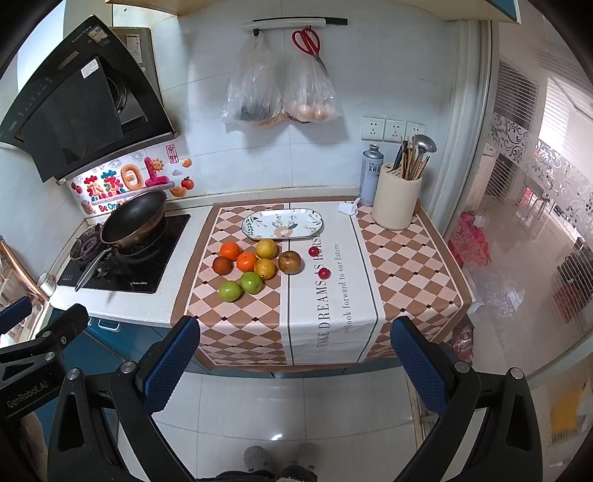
point (294,73) depth value	538 mm
depth of point (396,89)	595 mm
Euclidean point (398,137)–point (217,413)	1557 mm
point (294,73) to point (116,326) dist	1046 mm
distance from camera to point (181,255)	727 mm
line length point (181,255) to point (305,346)	508 mm
